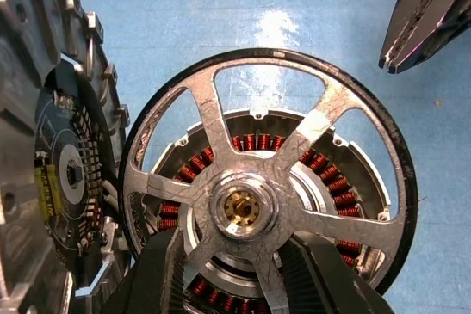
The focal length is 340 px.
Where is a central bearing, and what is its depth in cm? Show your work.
Pixel: (244, 206)
Edges: (233, 174), (254, 238)
Apparent span = sqrt((254 - 233)^2 + (238 - 174)^2) = 67 px
Physical span ≈ 1.8 cm
Depth = focal length * physical span / apparent span = 340 * 1.8 / 67 = 9.1 cm
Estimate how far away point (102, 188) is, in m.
0.105
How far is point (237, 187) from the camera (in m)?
0.090
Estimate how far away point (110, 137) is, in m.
0.109
